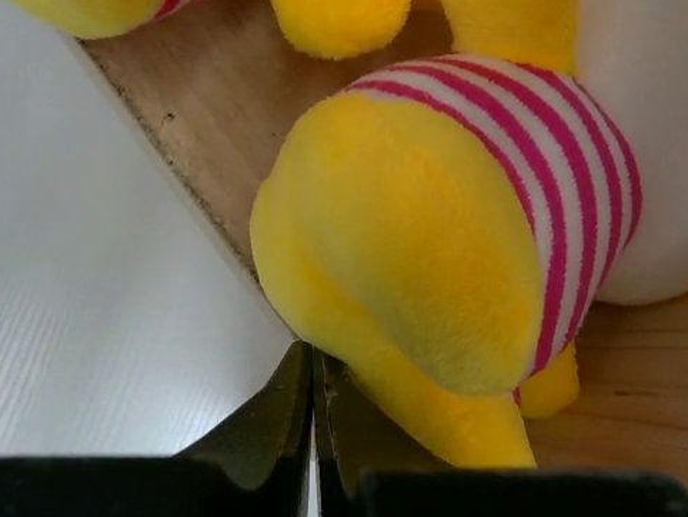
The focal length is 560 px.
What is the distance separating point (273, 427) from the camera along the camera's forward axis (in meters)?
0.087

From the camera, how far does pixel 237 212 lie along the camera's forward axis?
164 millimetres

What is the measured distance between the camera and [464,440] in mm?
109

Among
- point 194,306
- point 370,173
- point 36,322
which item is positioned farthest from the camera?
point 194,306

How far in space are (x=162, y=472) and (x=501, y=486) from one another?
2.0 centimetres

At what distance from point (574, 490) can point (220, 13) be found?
0.562 ft

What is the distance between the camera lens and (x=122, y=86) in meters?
0.157

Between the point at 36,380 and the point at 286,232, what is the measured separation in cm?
27.7

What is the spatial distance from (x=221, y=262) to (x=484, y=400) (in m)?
0.286

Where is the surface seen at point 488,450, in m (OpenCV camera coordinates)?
(0.029, 0.038, 0.111)

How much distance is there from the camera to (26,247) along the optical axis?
0.328 meters

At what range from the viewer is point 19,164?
33.3 cm

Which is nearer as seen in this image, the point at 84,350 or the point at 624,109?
the point at 624,109

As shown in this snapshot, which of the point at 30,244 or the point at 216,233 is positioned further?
the point at 30,244

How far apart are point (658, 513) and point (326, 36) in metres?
0.123

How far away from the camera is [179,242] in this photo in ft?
1.192

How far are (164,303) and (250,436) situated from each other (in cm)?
28.9

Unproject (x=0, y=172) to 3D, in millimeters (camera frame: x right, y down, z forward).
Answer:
(-206, -52, 328)

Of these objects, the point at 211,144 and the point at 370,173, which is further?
the point at 211,144

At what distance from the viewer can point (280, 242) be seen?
117mm

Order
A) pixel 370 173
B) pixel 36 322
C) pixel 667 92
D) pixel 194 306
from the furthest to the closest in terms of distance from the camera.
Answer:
pixel 194 306, pixel 36 322, pixel 667 92, pixel 370 173

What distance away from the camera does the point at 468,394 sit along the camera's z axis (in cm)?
10.6

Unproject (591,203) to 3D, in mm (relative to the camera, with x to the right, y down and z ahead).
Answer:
(52, -11, 118)
